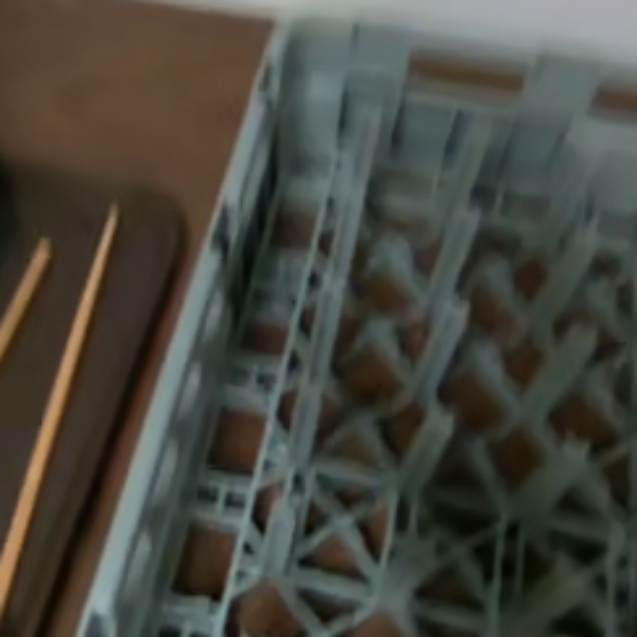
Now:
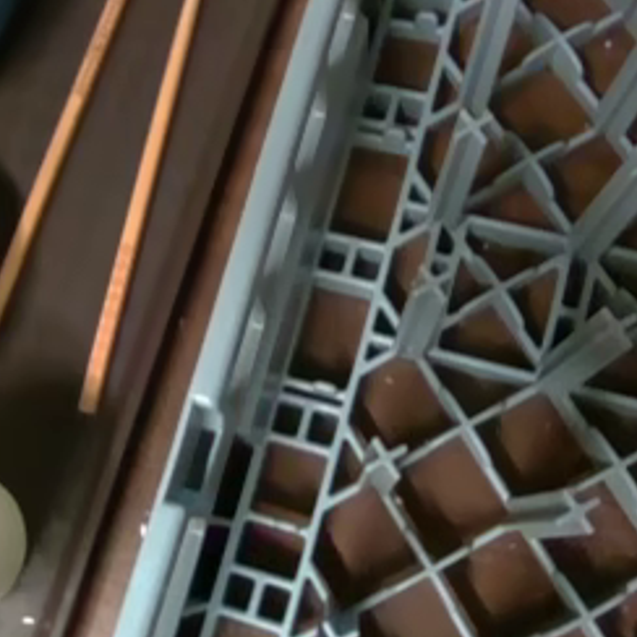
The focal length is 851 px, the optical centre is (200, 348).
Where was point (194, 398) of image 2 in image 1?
[92, 607]
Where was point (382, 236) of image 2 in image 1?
[247, 477]
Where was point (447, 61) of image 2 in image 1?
[295, 341]
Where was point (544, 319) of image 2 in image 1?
[380, 547]
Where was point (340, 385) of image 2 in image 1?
[215, 601]
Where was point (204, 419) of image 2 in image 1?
[100, 626]
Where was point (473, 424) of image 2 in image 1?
[327, 636]
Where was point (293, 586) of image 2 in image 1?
out of view
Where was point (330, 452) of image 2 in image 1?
out of view
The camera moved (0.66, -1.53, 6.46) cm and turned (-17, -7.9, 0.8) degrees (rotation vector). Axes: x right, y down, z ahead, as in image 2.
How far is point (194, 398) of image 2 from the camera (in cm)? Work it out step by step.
Same point in image 1: (92, 607)
Lens distortion: small
Without the rotation = (92, 607) rotated by (17, 7.9, -0.8) degrees = (215, 346)
Shift in y = 346 - 398 = -52 px
Pixels from centre = 346 - 348 = -2 px
Depth = (focal length * move down - pixels from centre * move ahead) / shift = (851 * (-1.53) - (-2) * 6.46) / (-52) = (-1302.03 - (-12.92)) / (-52) = -1289.11 / (-52) = 24.8 cm
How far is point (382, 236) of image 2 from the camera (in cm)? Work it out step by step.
Same point in image 1: (247, 477)
Lens distortion: small
Without the rotation = (247, 477) rotated by (17, 7.9, -0.8) degrees = (367, 221)
Shift in x = 367 - 382 = -15 px
Pixels from centre = 367 - 200 = 167 px
Depth = (focal length * move right - pixels from centre * move ahead) / shift = (851 * 0.66 - 167 * 6.46) / (-15) = (561.66 - 1078.82) / (-15) = -517.16 / (-15) = 34.5 cm
